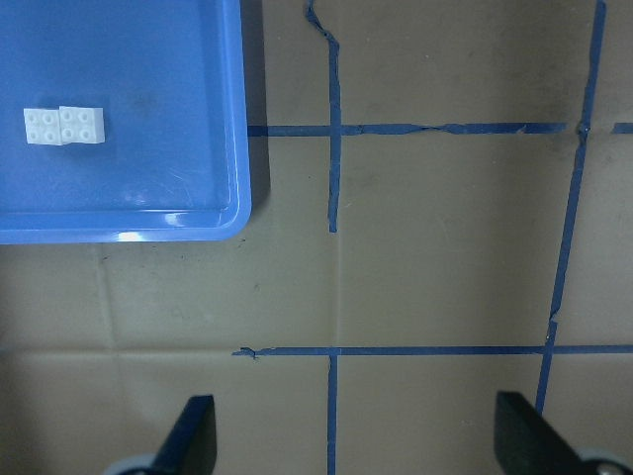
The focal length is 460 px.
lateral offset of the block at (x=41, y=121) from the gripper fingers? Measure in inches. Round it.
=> Roughly 11 inches left.
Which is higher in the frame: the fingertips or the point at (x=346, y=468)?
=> In the frame, the fingertips appear higher than the point at (x=346, y=468).
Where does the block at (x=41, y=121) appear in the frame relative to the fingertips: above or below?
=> The block at (x=41, y=121) appears above the fingertips in the frame.
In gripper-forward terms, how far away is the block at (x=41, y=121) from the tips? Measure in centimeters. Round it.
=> 27 centimeters along the approach axis.
